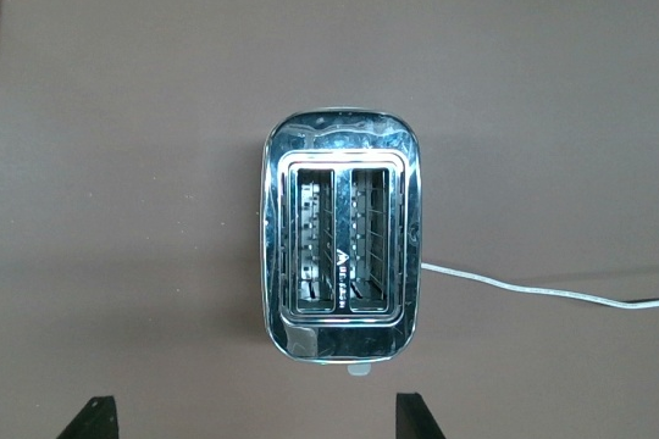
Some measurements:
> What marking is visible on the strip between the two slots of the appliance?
A warning triangle with text
> how much distance between gripper fingers and the toaster seen at [342, 235]
Give it in millimetres. A rough figure will do. Reply in plain English.
Around 302 millimetres, I'd say.
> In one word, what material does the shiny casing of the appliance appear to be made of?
Metal
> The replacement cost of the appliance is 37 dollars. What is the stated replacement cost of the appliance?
The stated replacement cost is 37 dollars.
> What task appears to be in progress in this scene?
A gripper appears to be positioned above a toaster, possibly to interact with it.
